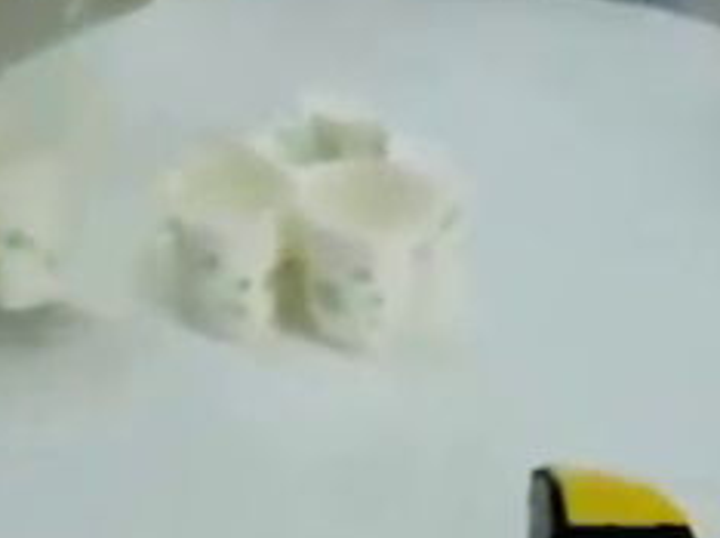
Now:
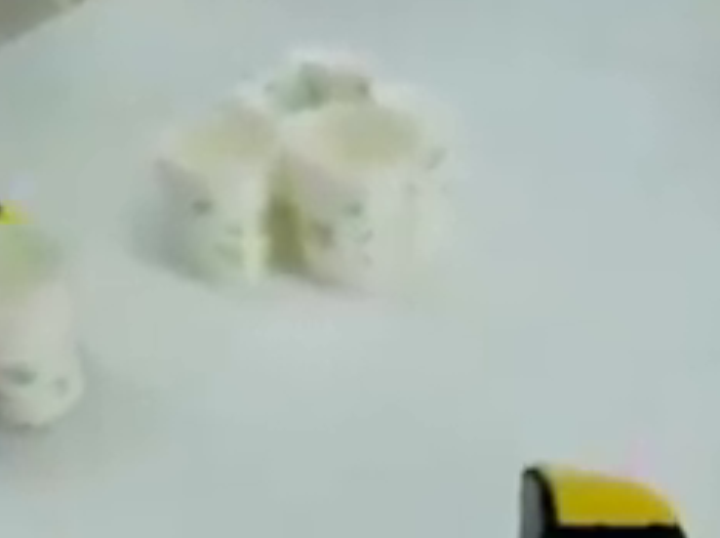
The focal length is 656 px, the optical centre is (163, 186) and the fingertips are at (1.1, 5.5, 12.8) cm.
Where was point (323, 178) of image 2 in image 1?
[334, 240]
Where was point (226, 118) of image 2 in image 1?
[235, 164]
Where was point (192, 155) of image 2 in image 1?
[200, 206]
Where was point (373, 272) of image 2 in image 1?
[382, 335]
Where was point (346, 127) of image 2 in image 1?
[359, 186]
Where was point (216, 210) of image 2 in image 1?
[224, 266]
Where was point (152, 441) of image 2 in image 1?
[150, 490]
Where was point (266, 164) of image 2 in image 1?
[275, 219]
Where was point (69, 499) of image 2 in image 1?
[61, 536]
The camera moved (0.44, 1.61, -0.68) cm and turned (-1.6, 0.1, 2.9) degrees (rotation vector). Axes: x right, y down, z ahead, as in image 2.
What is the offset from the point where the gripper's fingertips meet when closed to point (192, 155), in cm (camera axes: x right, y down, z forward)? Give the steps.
Same point in image 1: (200, 206)
Lens distortion: small
Without the rotation = (200, 206) rotated by (1.6, -0.1, -2.9) degrees = (199, 186)
Disparity in y = 186 − 155 = 31 px
Pixels from centre = 186 − 186 = 0 px
Depth = (focal length × move down − pixels from centre × move ahead) ÷ disparity = (656 × 1.61 − 0 × (-0.68)) ÷ 31 = (1056.16 − 0) ÷ 31 = 1056.16 ÷ 31 = 34.1 cm
Right of the camera = (x − centre x) × depth ÷ focal length = (192 − 163) × 34.1 ÷ 656 = 1.5 cm
Down from the camera = (y − centre y) × depth ÷ focal length = (155 − 186) × 34.1 ÷ 656 = -1.6 cm
Offset = (right, down, depth) − fingertips = (1.5, -1.6, 34.1) − (1.1, 5.5, 12.8) = (0.4, -7.1, 21.3) cm
Between the fingers? no
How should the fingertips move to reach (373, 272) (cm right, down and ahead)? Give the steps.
Same point in image 1: (382, 335)
Lens distortion: too large to triangulate
Depth ≈ 35.0 cm
Right of the camera ≈ 11.7 cm
Down from the camera ≈ 4.8 cm
Offset = (right, down, depth) − fingertips = (11.7, 4.8, 35.0) − (1.1, 5.5, 12.8) = (10.6, -0.7, 22.2) cm
Between the fingers? no
